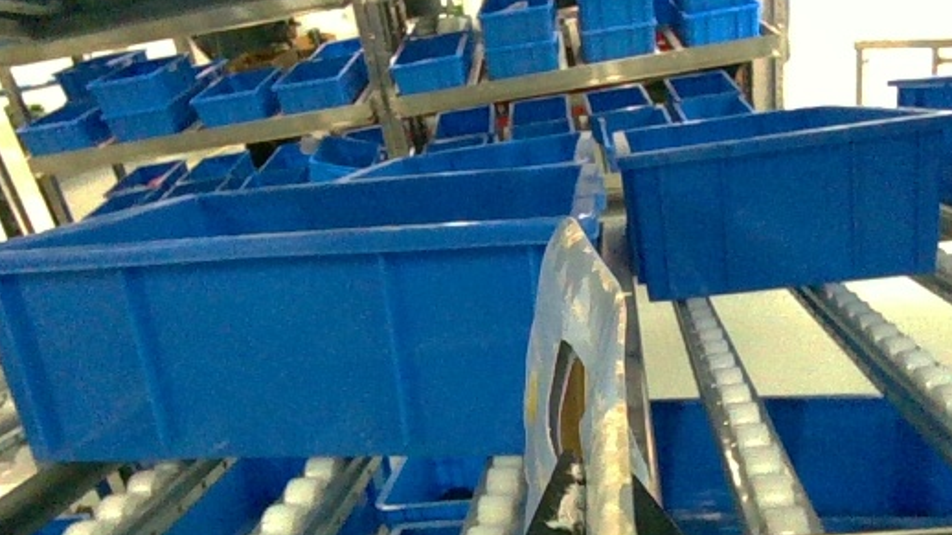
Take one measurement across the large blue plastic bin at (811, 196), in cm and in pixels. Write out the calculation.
Actual span ≈ 32.3 cm
Opposite edges: (631, 215), (938, 183)
Span in the image = √((938 - 631)² + (215 - 183)²) = 309 px
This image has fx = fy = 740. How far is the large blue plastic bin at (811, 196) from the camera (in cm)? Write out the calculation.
Depth = focal length × actual span / span in the image = 740 × 32.3 / 309 = 77.4 cm
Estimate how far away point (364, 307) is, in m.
0.503
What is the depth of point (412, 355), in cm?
51.5
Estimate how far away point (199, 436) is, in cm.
56.6
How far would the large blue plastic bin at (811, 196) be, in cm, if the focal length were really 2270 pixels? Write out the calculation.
Depth = focal length × actual span / span in the image = 2270 × 32.3 / 309 = 237.3 cm
